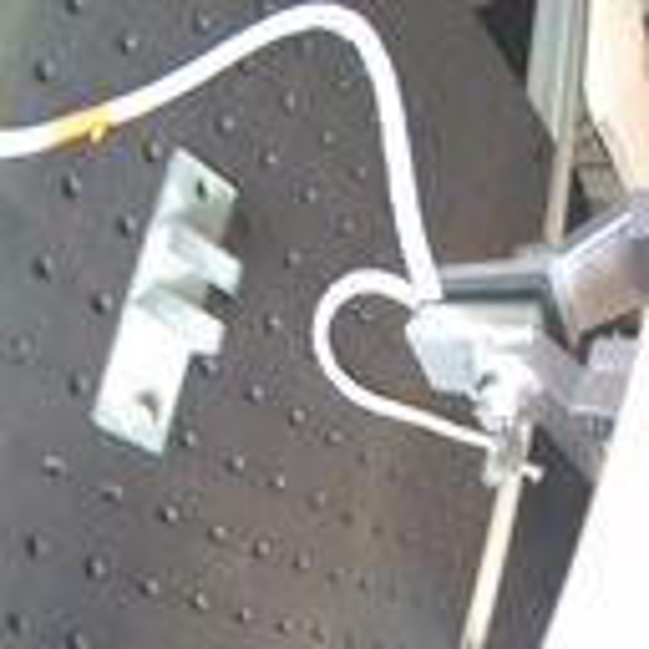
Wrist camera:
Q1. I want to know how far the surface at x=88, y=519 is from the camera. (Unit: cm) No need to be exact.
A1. Close to 19 centimetres.

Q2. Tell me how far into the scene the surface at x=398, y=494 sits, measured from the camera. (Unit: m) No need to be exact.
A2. 0.30 metres from the camera.

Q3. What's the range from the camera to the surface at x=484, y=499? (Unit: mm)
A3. I'd say 361 millimetres.

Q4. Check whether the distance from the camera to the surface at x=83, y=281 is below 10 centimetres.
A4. No

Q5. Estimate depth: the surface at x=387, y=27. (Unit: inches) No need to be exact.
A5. Close to 11 inches.

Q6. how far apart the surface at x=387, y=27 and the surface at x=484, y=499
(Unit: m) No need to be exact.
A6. 0.24 metres

